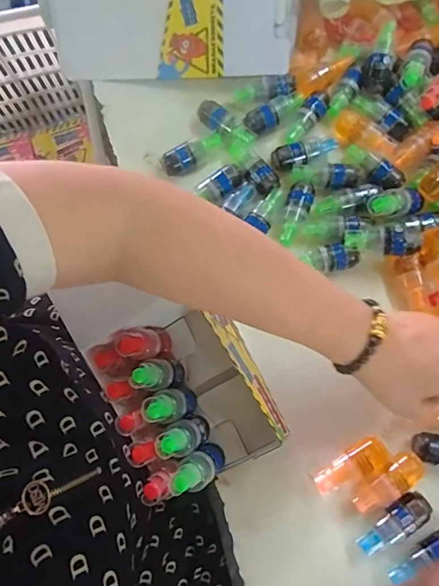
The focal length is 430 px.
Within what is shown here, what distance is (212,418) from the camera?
17.54 inches

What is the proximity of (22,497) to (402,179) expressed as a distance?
1.566 ft

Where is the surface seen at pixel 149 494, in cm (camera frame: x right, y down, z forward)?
(-6.3, 18.0, 38.3)

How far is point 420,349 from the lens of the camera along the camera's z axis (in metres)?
0.329

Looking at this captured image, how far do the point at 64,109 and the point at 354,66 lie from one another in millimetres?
568

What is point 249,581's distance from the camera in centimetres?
42.5

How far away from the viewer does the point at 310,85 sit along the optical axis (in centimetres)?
53.1

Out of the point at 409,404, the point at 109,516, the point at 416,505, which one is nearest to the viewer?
the point at 109,516

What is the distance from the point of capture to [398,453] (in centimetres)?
43.9

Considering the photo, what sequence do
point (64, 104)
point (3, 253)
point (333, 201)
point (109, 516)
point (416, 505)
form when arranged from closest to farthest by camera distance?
point (3, 253), point (109, 516), point (416, 505), point (333, 201), point (64, 104)

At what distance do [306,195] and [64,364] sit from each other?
1.044ft

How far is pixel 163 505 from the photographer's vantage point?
17.79 inches

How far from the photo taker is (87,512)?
28.7 cm

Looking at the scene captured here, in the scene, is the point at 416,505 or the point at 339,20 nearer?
the point at 416,505

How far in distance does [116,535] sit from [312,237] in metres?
0.350

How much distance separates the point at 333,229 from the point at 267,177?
96 mm

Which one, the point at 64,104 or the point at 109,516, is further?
the point at 64,104

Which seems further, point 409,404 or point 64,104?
point 64,104

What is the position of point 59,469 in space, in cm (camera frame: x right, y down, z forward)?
(-10.7, 11.7, 28.5)

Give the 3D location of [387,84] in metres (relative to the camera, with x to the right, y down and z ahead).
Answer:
(0.203, -0.251, 0.516)

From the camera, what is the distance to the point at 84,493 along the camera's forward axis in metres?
0.293

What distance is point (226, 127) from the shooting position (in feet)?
1.685

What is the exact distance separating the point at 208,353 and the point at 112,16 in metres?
0.429
